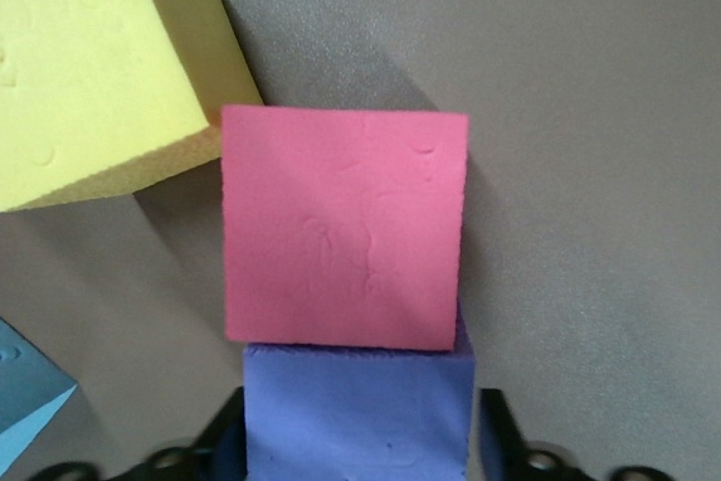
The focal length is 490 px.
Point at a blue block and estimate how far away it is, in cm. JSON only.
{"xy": [357, 431], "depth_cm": 12.9}
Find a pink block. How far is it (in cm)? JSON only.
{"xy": [342, 200], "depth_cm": 11.8}
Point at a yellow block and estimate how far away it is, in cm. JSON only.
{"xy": [120, 64], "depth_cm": 11.4}
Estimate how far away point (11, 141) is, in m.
0.119
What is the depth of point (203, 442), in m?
0.122
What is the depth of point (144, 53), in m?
0.114
